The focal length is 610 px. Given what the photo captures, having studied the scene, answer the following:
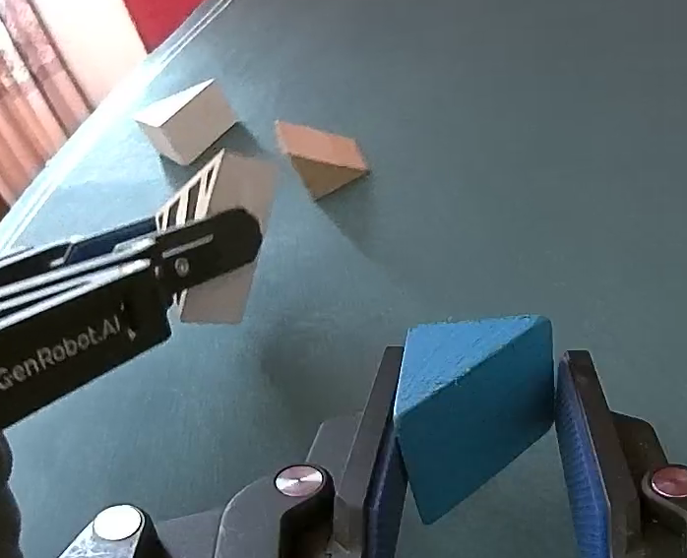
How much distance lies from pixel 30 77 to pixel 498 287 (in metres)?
2.073

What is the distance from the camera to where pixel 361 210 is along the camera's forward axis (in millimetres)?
244

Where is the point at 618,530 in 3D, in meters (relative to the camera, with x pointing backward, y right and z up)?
(-0.068, 0.033, -0.034)

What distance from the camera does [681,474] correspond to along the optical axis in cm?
7.2

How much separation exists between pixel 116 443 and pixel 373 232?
0.428 feet

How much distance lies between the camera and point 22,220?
394mm

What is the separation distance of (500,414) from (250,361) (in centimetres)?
12.6

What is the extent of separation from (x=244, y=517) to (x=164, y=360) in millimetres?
172

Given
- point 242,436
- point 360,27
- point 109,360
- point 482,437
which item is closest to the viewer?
point 482,437

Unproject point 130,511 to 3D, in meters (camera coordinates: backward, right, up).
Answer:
(-0.077, -0.031, -0.032)

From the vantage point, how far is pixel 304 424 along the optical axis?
19.0 cm

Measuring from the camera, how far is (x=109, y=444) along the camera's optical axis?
0.723ft

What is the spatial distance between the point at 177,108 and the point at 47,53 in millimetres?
1860

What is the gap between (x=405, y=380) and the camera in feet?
0.336

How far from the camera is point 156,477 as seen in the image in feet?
0.659

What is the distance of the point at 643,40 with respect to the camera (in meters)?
0.239

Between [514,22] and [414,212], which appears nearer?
[414,212]

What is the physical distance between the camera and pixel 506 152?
229mm

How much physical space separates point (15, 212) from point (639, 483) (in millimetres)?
453

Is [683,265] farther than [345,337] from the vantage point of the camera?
No

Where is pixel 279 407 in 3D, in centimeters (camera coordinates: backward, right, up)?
(-19.8, -2.2, -4.2)

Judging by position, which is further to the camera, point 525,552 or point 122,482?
point 122,482

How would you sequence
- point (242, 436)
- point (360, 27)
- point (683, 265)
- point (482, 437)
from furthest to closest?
point (360, 27), point (242, 436), point (683, 265), point (482, 437)
